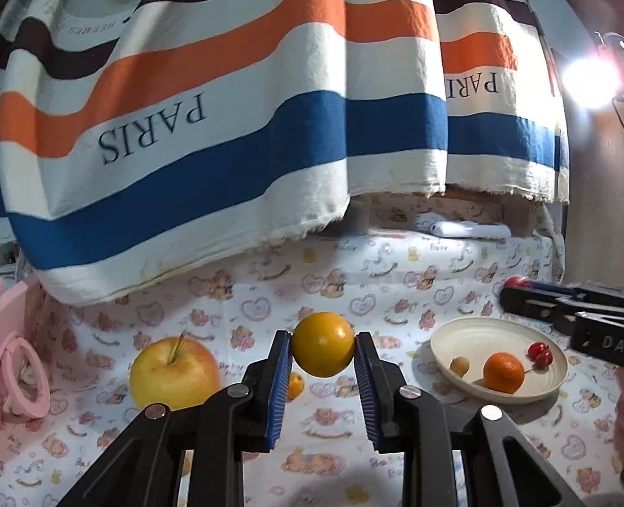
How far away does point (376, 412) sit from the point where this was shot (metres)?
about 0.067 m
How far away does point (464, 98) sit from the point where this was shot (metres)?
about 0.334 m
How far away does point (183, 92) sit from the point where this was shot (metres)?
about 0.231 m
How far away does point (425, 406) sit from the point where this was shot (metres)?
about 0.063 m
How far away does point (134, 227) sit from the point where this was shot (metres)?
about 0.232 m
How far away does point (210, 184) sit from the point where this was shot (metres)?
about 0.243 m
